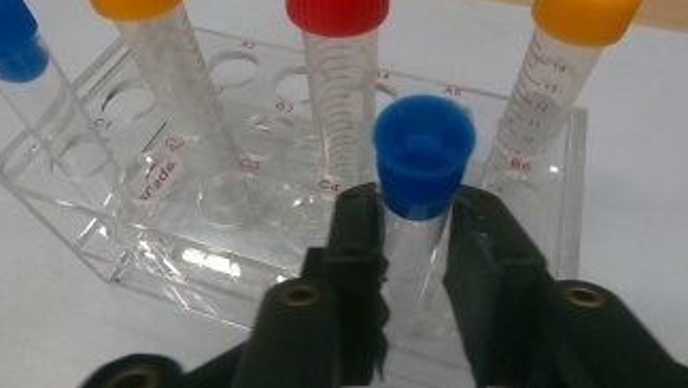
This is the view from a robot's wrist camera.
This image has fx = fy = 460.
- Which one is closer up, the surface at [234, 232] or the blue-capped tube at [419, 194]? Return JSON.
- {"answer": "blue-capped tube at [419, 194]"}
- Estimate the camera's range to the surface at [64, 223]. Answer in centimeters. Round it. Return JSON.
- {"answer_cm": 21}
- closest to cam between the surface at [217, 109] and the surface at [396, 130]? Return JSON.
- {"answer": "surface at [396, 130]"}
